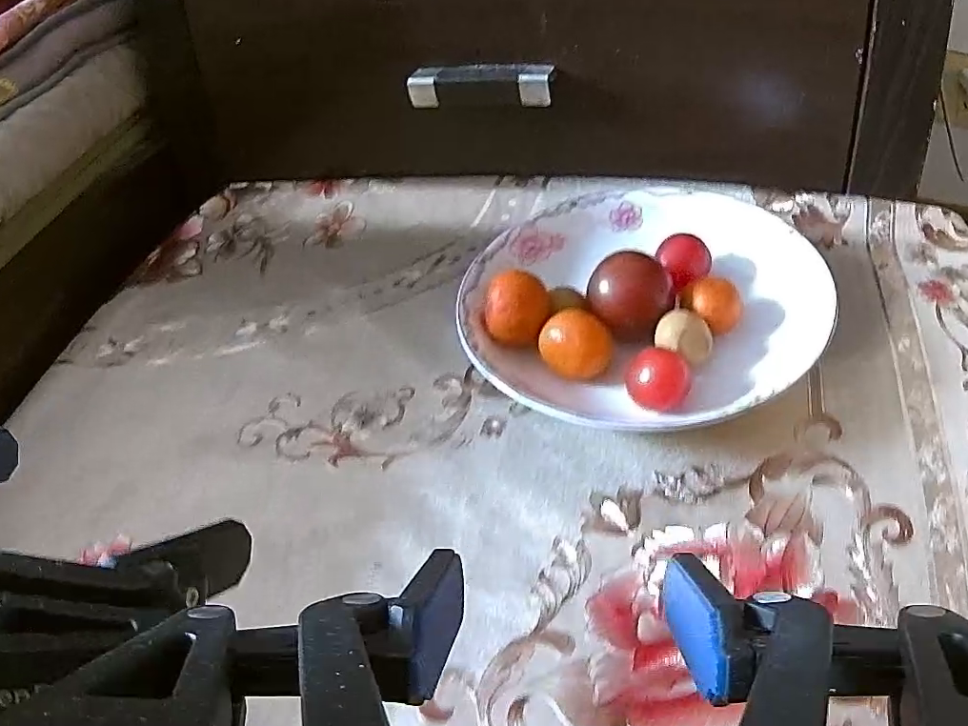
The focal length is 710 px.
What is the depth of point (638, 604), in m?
0.260
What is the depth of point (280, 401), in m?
0.353
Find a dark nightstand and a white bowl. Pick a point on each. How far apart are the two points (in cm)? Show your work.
Dark nightstand: at (529, 11), depth ~ 37.4 cm
White bowl: at (767, 259), depth ~ 36.3 cm
Offset across the image ~ 20.2 cm
Depth offset = 37.4 - 36.3 = 1.1 cm
Straight-line distance = sqrt(offset across the image**2 + depth offset**2) = sqrt(20.2**2 + 1.1**2) = 20.2 cm
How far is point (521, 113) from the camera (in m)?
0.422
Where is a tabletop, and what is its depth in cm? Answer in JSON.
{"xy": [395, 488], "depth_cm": 31.0}
